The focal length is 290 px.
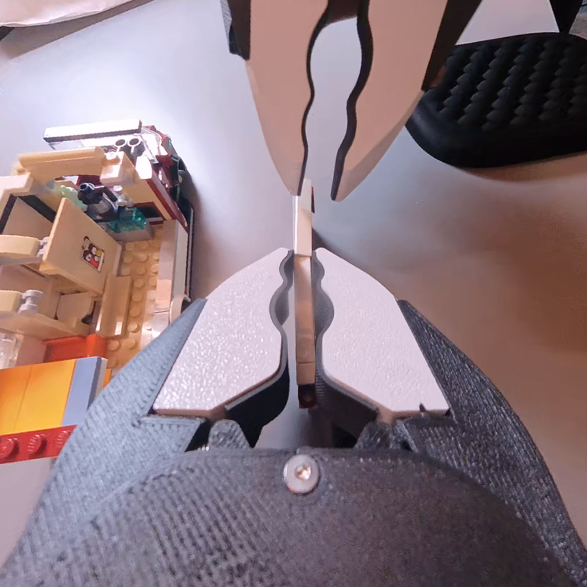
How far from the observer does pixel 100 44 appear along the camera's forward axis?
292 millimetres

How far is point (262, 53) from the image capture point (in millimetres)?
101

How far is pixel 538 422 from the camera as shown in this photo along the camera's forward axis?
14.3 centimetres

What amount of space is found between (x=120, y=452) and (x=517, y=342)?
182 mm

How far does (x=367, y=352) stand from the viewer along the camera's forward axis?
7.8 centimetres

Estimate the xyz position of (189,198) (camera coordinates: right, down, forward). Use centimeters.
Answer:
(-7.4, -6.9, 20.9)

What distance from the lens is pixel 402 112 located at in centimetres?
11.0

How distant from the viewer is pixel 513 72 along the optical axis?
21.4 centimetres

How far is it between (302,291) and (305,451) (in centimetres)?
8.2

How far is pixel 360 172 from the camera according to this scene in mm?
129

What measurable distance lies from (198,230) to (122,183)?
2.63 inches

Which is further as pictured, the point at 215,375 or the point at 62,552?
the point at 215,375

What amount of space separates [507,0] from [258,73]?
1.270 ft

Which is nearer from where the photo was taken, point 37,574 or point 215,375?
point 37,574

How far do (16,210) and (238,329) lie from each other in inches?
5.02

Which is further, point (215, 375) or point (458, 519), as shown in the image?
point (215, 375)

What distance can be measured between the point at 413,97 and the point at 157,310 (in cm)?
14.7

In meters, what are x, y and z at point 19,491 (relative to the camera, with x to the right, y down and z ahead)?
(-0.125, 0.090, 0.146)

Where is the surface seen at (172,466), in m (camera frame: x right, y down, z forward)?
(-0.021, 0.029, 0.054)

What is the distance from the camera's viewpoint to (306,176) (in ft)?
0.692

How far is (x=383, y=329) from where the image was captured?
85 millimetres
